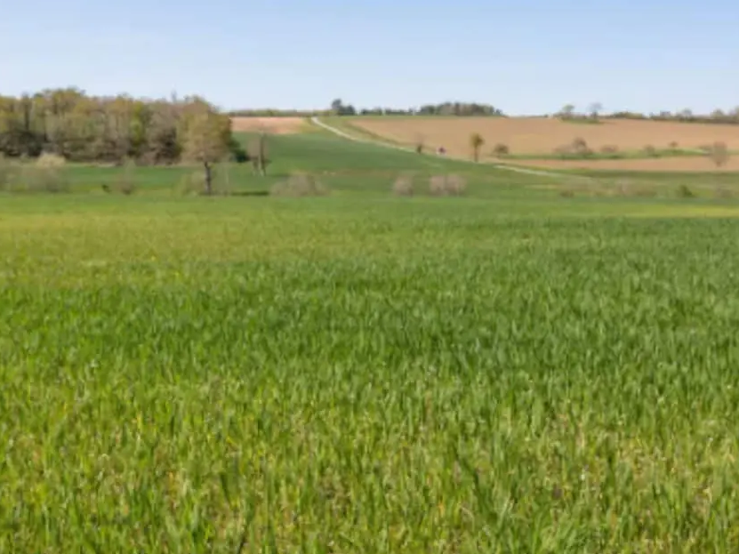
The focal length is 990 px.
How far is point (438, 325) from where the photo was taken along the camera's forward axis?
11538 mm

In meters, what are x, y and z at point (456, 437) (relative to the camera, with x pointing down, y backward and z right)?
(1.04, -6.45, 0.56)

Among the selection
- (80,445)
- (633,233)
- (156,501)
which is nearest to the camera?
(156,501)

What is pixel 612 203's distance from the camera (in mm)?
74172

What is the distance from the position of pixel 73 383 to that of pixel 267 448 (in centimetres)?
279

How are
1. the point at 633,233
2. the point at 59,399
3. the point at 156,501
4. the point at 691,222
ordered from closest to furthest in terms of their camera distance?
the point at 156,501 → the point at 59,399 → the point at 633,233 → the point at 691,222

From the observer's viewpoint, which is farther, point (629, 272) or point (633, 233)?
point (633, 233)

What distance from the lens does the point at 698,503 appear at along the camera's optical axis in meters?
5.40

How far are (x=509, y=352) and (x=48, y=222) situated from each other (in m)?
38.1

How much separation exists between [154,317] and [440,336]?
387 cm

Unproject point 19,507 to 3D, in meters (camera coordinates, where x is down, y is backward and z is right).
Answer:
(1.20, -5.14, -1.83)

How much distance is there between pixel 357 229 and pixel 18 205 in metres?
36.0

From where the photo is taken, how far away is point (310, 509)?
5.22 meters

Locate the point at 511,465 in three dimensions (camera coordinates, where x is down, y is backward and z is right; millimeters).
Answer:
(1098, -5825, 827)

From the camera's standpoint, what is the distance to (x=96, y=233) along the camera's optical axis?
3502 cm

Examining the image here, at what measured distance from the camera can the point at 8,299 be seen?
1483 centimetres

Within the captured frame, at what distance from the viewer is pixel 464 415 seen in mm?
7003

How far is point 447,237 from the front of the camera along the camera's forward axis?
32048mm

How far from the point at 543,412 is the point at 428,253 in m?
17.3

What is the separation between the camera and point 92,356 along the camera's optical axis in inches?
383

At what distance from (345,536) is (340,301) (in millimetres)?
9430

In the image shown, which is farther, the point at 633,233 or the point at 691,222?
the point at 691,222
